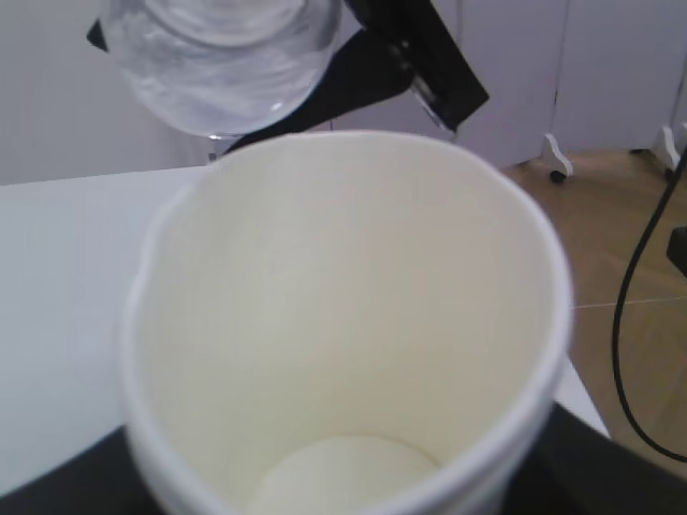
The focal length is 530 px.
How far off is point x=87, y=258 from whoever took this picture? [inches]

17.9

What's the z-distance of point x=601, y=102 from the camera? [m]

1.952

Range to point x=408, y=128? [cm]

179.3

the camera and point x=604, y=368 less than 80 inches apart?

yes

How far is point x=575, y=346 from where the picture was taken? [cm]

132.5

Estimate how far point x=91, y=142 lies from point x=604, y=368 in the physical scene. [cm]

120.8

